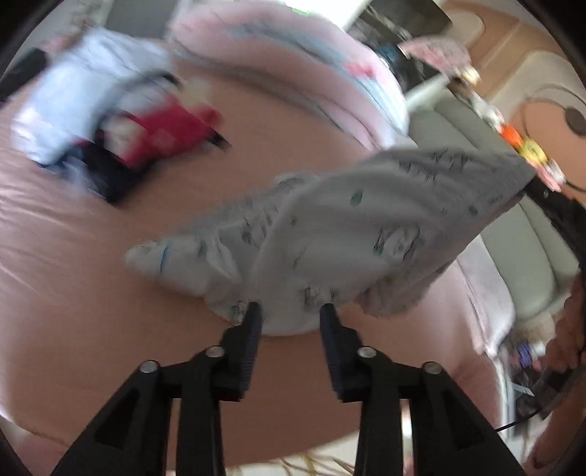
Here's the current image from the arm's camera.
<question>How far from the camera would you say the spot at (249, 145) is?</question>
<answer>Its depth is about 39.9 cm.</answer>
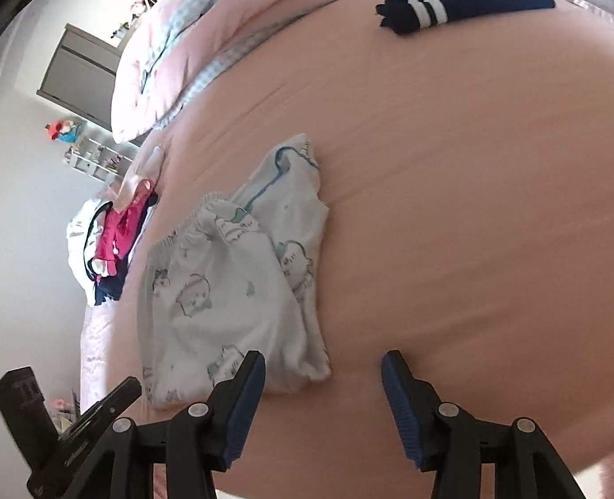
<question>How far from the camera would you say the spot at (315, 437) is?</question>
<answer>Its depth is about 13.6 cm.</answer>
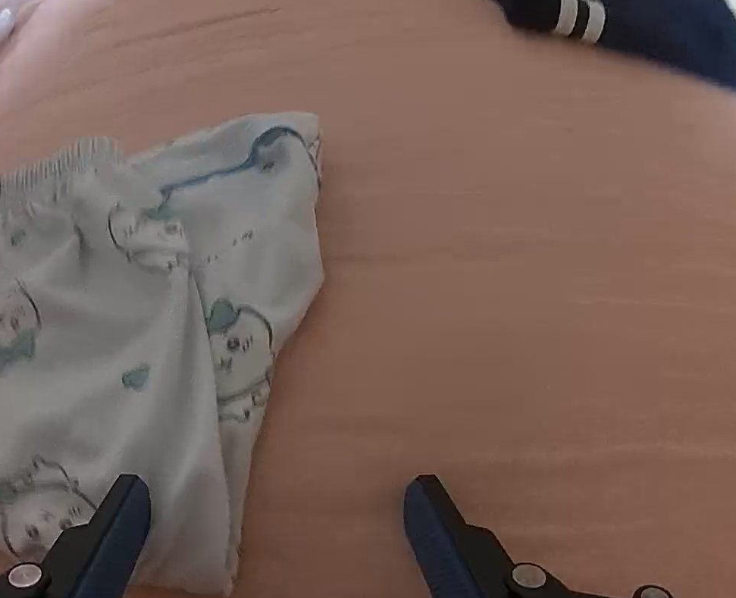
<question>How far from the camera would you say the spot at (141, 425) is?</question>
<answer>Its depth is about 11.0 cm.</answer>
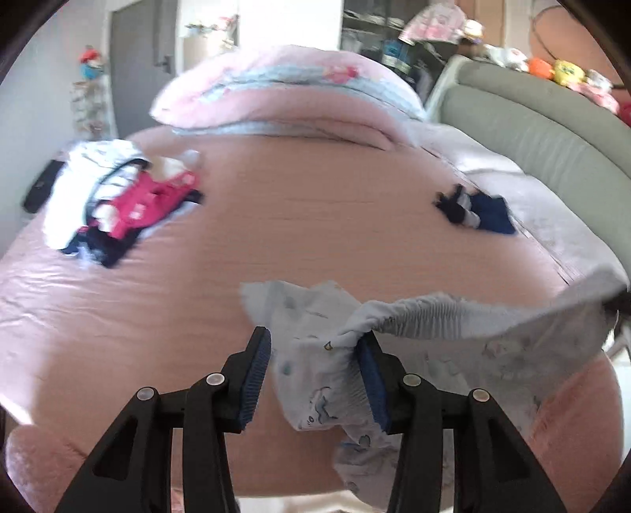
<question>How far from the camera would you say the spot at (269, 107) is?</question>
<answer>Its depth is about 60.8 cm.</answer>
